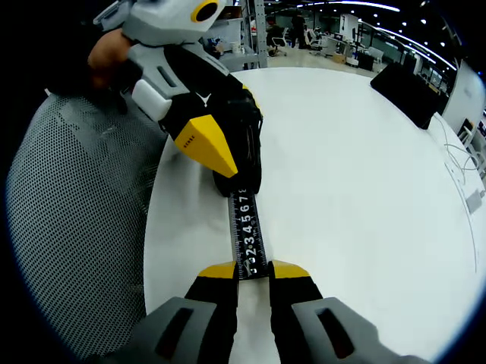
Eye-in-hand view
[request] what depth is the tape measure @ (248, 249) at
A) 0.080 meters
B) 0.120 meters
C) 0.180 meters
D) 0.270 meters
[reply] B
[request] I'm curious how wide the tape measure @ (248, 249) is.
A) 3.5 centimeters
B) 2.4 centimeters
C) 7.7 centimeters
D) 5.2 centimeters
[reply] B
